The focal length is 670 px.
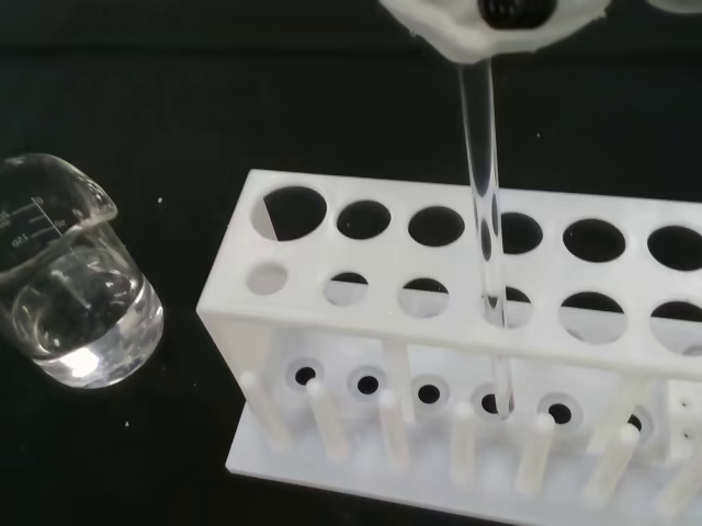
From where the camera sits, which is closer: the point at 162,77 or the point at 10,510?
the point at 10,510

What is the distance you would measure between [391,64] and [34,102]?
24.6 cm

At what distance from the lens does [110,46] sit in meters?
0.493

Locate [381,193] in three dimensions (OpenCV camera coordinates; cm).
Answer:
(1.1, -2.8, 26.7)

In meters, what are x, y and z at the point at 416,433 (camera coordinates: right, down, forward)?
(0.027, 0.074, 0.293)

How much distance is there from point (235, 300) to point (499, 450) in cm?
13.0

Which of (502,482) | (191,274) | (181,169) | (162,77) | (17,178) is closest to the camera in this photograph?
(502,482)

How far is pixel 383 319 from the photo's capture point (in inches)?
9.14

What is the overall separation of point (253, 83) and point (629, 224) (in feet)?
0.942

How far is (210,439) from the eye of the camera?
0.309 meters

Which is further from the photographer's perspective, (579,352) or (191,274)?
(191,274)

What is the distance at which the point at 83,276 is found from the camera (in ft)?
1.025

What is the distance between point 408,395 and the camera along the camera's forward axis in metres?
0.269

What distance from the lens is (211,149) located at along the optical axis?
16.55 inches

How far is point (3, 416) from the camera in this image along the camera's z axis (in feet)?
1.077

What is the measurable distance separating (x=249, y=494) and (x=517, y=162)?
0.231m

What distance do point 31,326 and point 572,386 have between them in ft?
0.789

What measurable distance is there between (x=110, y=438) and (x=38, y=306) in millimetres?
71

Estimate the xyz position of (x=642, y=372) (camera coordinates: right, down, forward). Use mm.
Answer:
(91, 34, 214)

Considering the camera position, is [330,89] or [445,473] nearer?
[445,473]

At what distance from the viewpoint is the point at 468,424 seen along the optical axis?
0.768 ft

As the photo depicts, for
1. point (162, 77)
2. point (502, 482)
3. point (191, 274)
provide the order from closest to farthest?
1. point (502, 482)
2. point (191, 274)
3. point (162, 77)

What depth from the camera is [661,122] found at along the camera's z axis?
0.390 m
